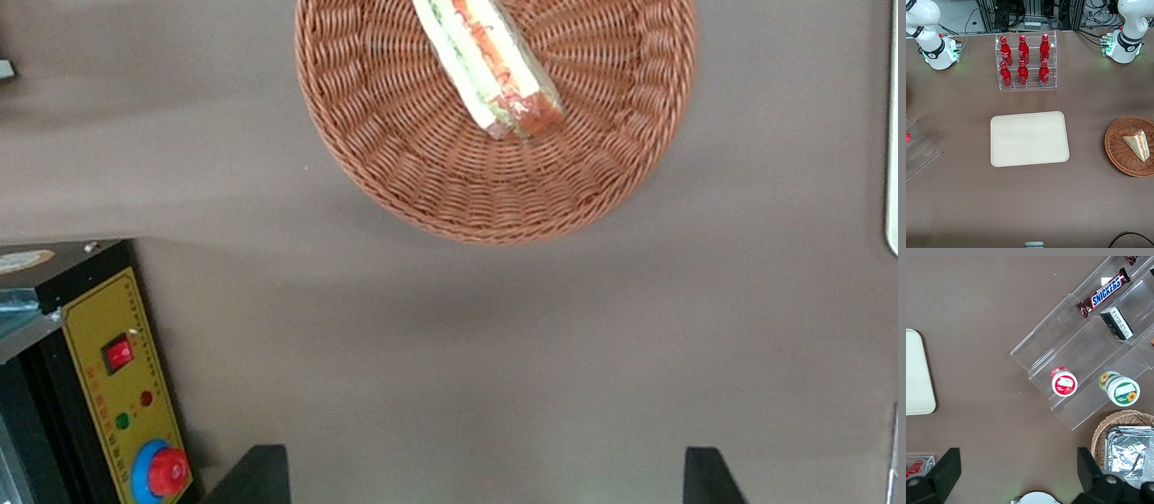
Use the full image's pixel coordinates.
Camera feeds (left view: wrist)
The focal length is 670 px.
the sandwich seen at (485, 47) target offset from the jaw tips: 2.3 cm left, 13.2 cm up and 30.4 cm forward.
L/R of the round reddish-brown basket seen at (382, 149) w.r.t. gripper: Left.
fingers to the round reddish-brown basket seen at (382, 149) forward along the gripper's axis: 39.4 cm.
Image vertical correction to aim the gripper at the round reddish-brown basket seen at (382, 149): Up.
